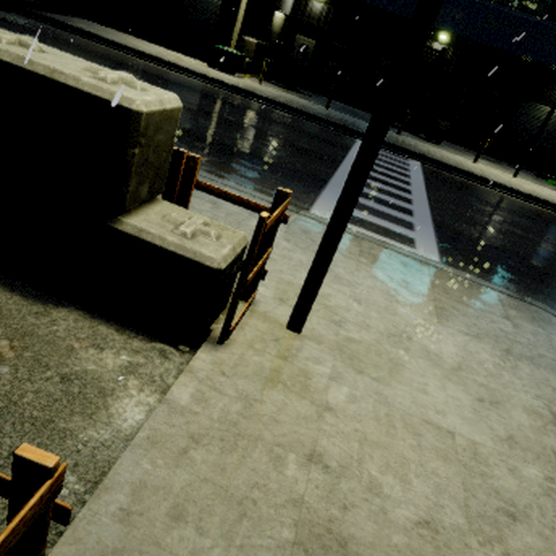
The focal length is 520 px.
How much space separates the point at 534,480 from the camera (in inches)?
183

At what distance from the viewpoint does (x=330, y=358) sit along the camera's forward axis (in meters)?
5.38

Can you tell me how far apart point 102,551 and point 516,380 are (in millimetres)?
5400

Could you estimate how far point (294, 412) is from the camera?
4.33 meters

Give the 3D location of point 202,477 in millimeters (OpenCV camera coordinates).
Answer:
(-511, 1357, 3323)

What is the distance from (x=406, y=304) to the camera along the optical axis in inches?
293

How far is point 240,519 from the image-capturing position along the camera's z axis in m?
3.12

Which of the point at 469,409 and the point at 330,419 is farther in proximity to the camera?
the point at 469,409

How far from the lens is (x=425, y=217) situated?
14.3m

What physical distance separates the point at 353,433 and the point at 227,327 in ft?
4.88

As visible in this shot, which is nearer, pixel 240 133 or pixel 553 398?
pixel 553 398

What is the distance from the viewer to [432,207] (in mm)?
15738

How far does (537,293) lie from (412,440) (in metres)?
7.93

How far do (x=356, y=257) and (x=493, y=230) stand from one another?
28.5ft

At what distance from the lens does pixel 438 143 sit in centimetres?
3268

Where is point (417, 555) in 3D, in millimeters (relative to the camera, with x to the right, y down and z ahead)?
(941, 1880, 3372)

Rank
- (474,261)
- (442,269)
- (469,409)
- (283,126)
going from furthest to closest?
(283,126), (474,261), (442,269), (469,409)

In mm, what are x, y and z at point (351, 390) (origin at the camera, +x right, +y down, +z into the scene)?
(694, 1101, 4956)

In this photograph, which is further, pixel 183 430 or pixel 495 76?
pixel 495 76

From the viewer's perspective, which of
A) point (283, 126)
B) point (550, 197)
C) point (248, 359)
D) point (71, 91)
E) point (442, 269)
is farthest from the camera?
point (550, 197)

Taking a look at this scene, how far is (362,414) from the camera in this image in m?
4.65

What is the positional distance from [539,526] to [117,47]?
26184 millimetres

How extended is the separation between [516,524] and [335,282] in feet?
13.0
